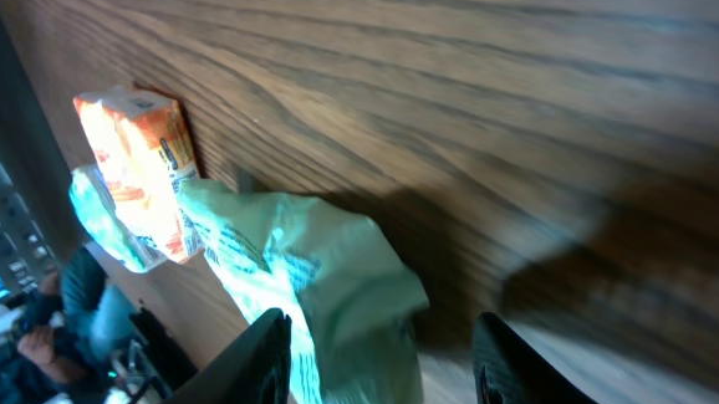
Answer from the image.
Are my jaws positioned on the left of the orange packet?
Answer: no
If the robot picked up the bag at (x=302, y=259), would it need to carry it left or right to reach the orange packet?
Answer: left
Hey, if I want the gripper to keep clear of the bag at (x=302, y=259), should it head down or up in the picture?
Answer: down
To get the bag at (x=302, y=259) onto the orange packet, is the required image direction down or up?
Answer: up
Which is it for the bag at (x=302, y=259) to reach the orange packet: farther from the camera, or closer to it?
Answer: farther
